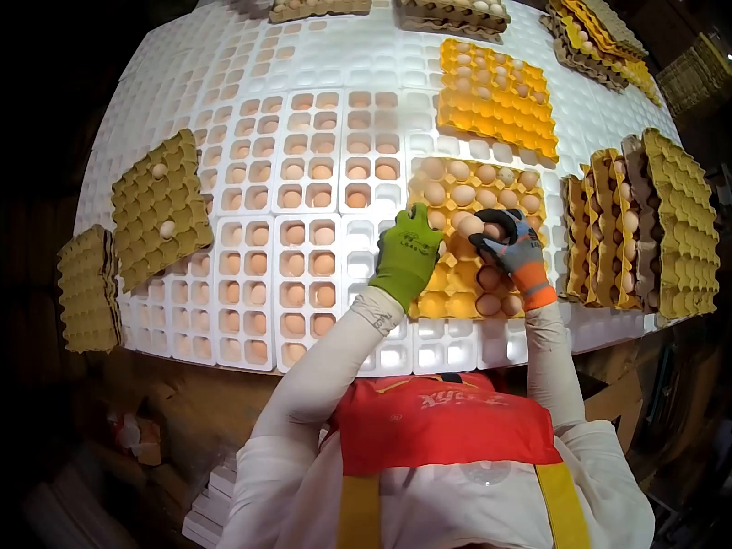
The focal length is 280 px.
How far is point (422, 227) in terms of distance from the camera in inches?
15.07

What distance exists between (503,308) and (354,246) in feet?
0.959

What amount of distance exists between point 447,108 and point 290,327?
0.556 metres

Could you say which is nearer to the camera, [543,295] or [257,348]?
[543,295]

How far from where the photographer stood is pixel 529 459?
0.592ft

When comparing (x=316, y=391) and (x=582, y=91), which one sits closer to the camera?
(x=316, y=391)

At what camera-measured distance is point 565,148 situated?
0.524m

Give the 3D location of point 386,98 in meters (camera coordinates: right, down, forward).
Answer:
(0.043, -0.381, 0.521)

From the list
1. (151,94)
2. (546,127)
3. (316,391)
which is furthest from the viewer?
(151,94)

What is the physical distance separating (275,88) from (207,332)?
56.0 centimetres

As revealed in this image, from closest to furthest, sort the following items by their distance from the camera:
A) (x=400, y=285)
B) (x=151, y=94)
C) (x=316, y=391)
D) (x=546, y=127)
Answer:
(x=316, y=391) → (x=400, y=285) → (x=546, y=127) → (x=151, y=94)

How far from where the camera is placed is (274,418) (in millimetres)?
266

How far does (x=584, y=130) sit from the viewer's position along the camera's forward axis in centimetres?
52.9

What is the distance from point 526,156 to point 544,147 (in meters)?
0.051

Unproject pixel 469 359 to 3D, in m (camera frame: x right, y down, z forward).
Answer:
(0.199, 0.164, 0.497)

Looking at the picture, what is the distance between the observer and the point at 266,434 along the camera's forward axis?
0.254m

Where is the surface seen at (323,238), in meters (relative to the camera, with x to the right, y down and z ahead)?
(-0.086, -0.072, 0.559)

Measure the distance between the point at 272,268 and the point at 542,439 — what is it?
0.486 metres

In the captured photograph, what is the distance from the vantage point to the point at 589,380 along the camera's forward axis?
3.551 ft

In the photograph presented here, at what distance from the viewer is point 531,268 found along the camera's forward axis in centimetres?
32.7

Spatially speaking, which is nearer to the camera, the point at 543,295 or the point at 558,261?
the point at 543,295

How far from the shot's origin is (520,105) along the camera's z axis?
1.582ft

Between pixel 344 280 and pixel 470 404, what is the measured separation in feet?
1.010
